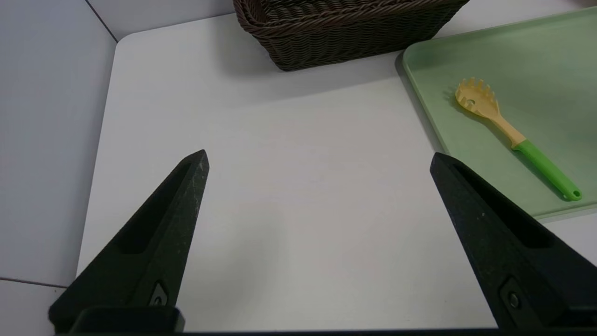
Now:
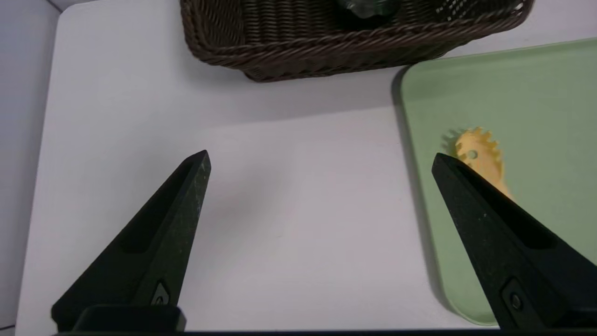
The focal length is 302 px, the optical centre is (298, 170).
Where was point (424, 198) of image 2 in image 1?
[439, 138]
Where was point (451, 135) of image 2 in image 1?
[450, 91]
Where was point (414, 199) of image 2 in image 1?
[430, 140]
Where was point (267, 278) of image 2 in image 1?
[312, 215]
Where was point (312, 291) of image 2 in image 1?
[354, 221]
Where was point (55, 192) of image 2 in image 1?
[112, 168]
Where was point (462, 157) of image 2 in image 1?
[462, 102]
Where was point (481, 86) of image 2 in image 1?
[467, 56]
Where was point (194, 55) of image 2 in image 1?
[244, 29]
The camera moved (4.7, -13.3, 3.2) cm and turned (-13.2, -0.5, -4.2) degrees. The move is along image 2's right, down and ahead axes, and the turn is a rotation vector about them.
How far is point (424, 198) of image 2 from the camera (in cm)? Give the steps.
Match in image 1: (439, 138)
Lens distortion: small
With the camera's turn undone = (439, 138) rotated by (13.2, 0.5, 4.2) degrees = (454, 76)
Shift in y = 76 - 198 = -122 px
Pixels from centre = 76 - 170 = -94 px
Depth = (focal length * move down - pixels from centre * move ahead) / shift = (302 * (-13.3) - (-94) * 3.2) / (-122) = (-4016.6 - (-300.8)) / (-122) = -3715.8 / (-122) = 30.5 cm
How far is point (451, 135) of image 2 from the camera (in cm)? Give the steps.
Match in image 1: (450, 91)
Lens distortion: small
With the camera's turn undone = (450, 91) rotated by (13.2, 0.5, 4.2) degrees = (476, 23)
Shift in y = 23 - 135 = -112 px
Pixels from centre = 23 - 170 = -147 px
Depth = (focal length * move down - pixels from centre * move ahead) / shift = (302 * (-13.3) - (-147) * 3.2) / (-112) = (-4016.6 - (-470.4)) / (-112) = -3546.2 / (-112) = 31.7 cm
